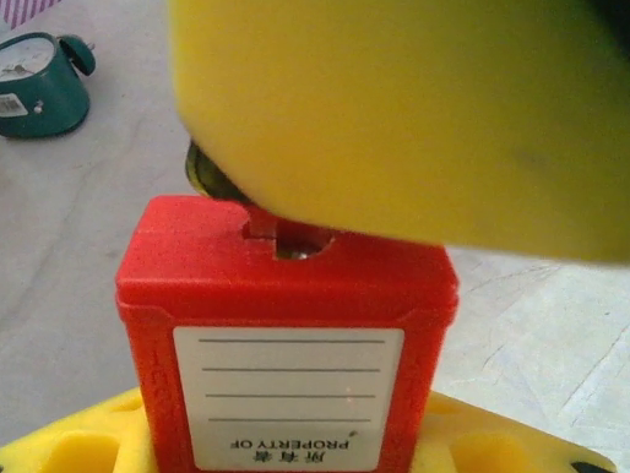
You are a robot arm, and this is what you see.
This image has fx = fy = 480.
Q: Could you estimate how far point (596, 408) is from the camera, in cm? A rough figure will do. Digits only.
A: 24
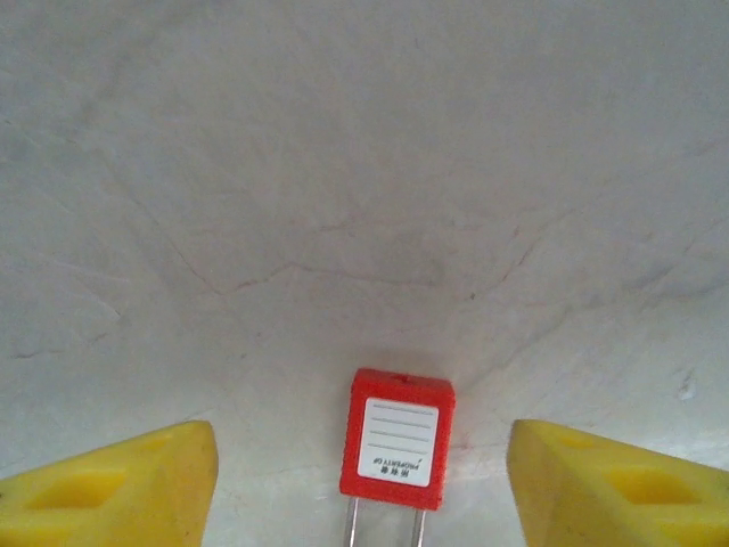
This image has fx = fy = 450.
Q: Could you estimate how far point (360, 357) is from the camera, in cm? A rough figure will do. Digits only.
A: 19
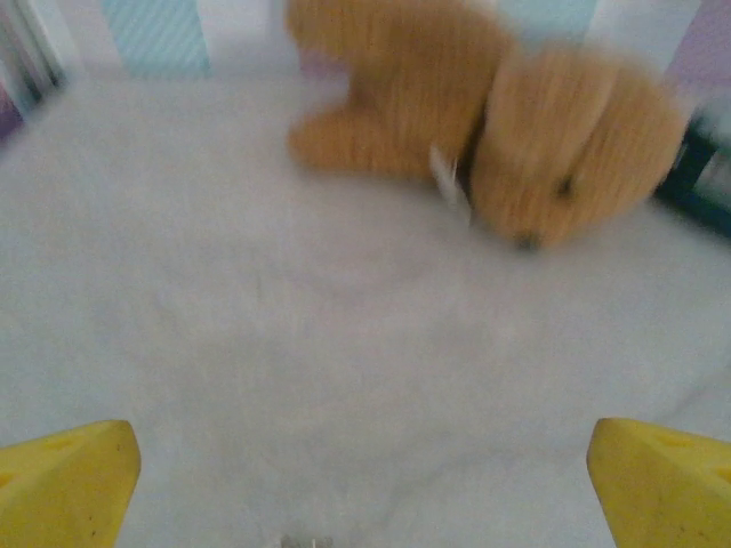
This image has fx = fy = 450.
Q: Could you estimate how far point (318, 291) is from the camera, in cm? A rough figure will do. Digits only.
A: 26
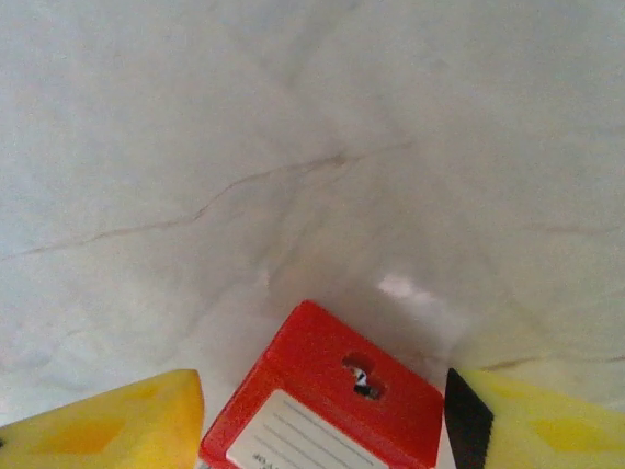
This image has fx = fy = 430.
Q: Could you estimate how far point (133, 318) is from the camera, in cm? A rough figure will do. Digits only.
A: 12
